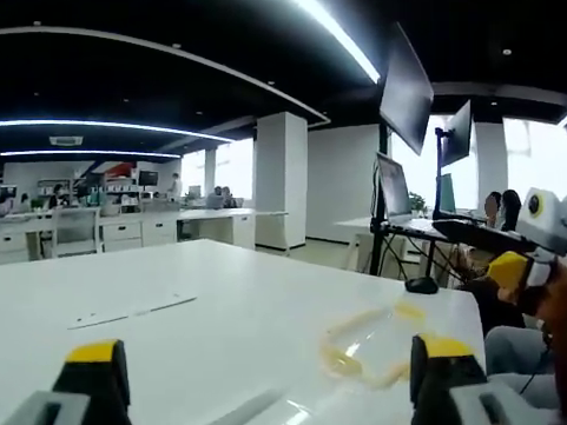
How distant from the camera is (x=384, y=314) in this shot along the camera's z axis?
1.456 ft

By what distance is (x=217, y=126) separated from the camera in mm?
5274

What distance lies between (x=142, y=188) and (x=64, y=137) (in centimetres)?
244.3

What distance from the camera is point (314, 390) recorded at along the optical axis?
0.794ft

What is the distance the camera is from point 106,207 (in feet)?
8.063

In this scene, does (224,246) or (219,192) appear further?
(219,192)

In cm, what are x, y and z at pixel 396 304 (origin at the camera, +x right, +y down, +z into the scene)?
(26.0, 20.3, 49.4)

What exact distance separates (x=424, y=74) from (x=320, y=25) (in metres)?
1.827

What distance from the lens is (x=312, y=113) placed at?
4689 millimetres

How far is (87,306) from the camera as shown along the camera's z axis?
376mm

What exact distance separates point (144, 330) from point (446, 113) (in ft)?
16.883

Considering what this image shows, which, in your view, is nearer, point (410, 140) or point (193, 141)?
point (410, 140)

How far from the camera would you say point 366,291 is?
581 mm

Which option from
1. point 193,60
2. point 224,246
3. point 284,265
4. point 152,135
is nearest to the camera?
point 284,265

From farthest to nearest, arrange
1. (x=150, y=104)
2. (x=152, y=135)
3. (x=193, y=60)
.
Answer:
1. (x=152, y=135)
2. (x=150, y=104)
3. (x=193, y=60)

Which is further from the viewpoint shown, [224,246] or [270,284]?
[224,246]

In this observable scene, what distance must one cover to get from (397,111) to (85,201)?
5.783 meters

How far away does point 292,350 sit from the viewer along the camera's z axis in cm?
33.3

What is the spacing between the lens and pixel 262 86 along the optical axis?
3.344 m

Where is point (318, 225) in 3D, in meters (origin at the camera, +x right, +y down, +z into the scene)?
(0.777, 0.279, 5.418)

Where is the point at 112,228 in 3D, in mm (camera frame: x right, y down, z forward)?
(-1569, 131, 1895)

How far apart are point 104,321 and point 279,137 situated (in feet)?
14.720

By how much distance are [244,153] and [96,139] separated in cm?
379.7
